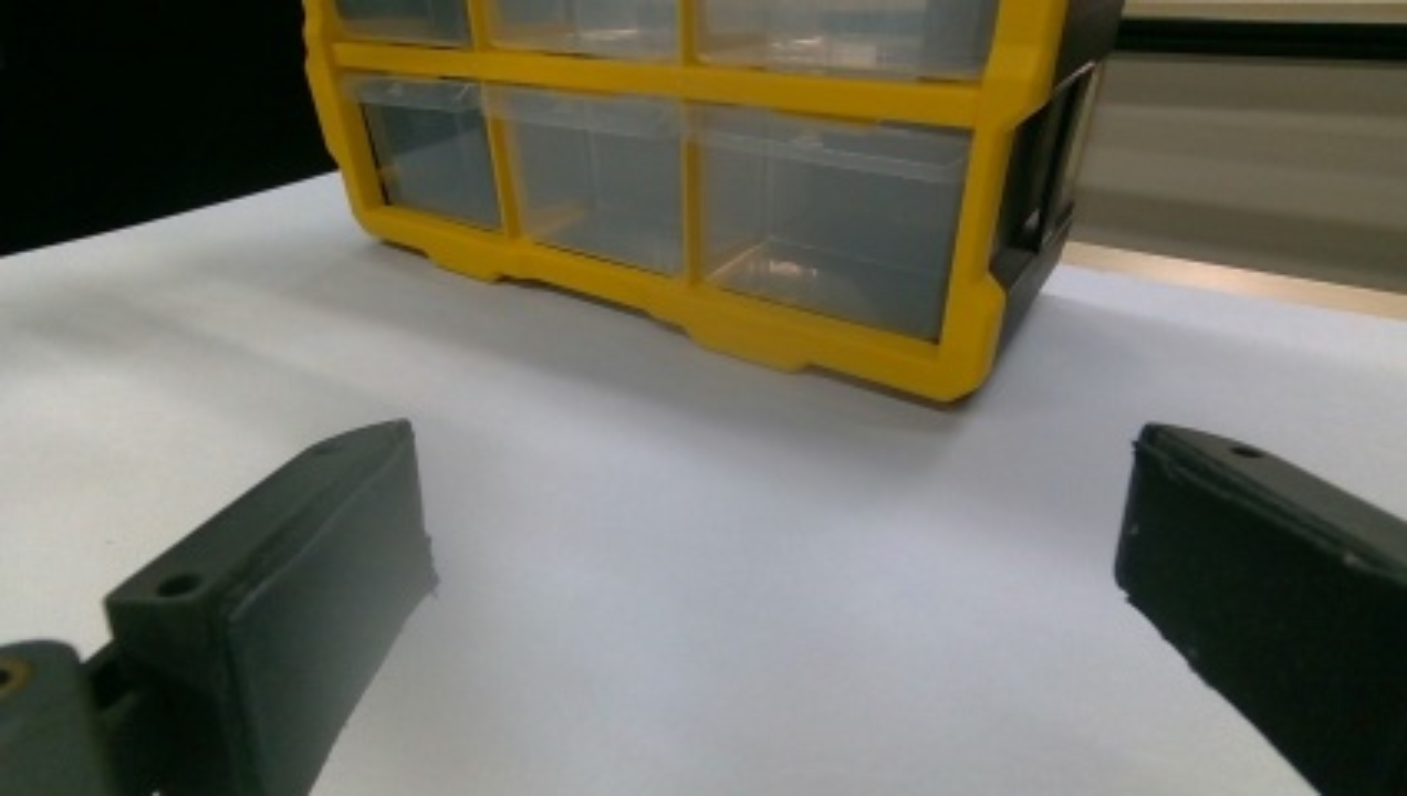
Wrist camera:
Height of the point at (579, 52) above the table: 11.7 centimetres
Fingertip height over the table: 9.0 centimetres
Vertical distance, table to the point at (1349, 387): 0.0 centimetres
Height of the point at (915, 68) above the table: 11.9 centimetres
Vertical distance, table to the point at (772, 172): 7.7 centimetres
